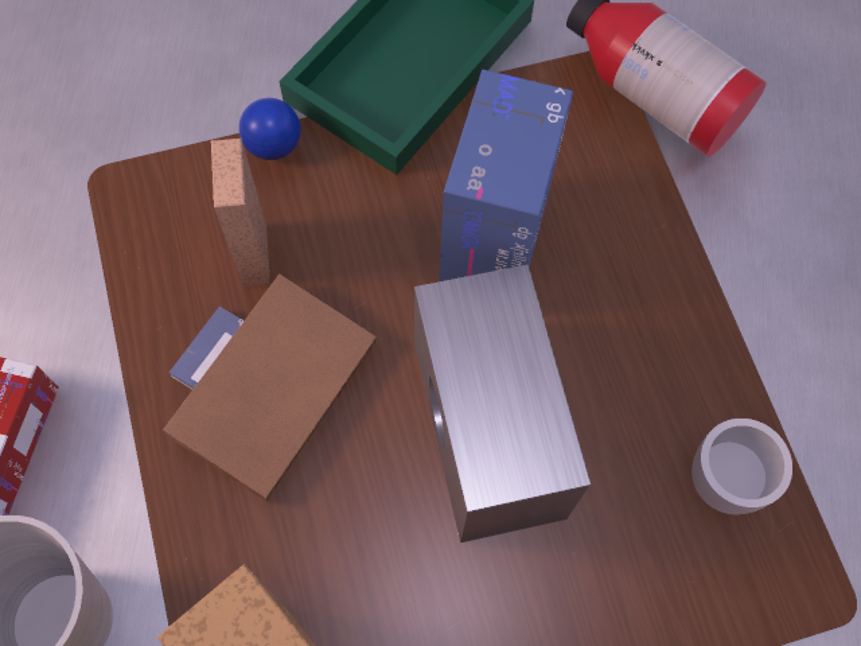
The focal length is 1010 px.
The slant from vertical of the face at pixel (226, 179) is 90 degrees.
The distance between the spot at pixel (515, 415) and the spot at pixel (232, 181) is 197 mm.
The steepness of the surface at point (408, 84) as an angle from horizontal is 0 degrees.
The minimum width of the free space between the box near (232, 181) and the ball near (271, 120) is 40 mm.
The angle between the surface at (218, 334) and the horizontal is 0 degrees.
